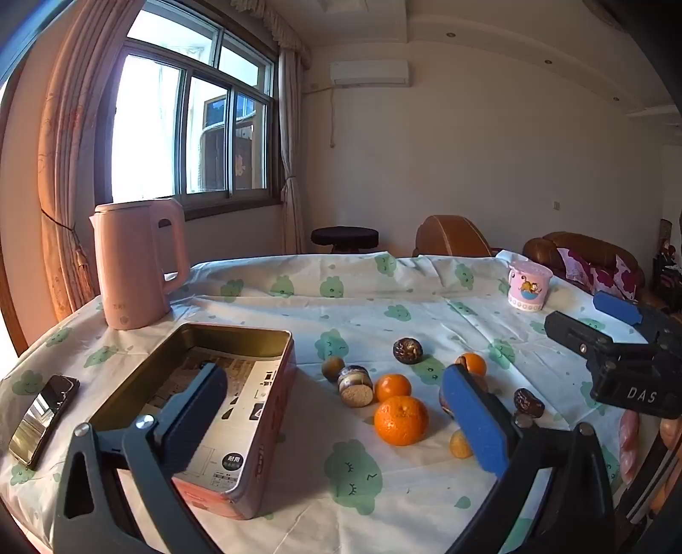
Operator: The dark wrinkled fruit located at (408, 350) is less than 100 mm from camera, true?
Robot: no
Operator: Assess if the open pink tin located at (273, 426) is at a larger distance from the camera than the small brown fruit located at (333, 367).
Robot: no
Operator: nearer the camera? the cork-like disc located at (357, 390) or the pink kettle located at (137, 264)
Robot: cork-like disc
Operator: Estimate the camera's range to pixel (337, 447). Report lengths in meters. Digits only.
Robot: 0.192
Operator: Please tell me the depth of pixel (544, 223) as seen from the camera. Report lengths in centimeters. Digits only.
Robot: 203.8
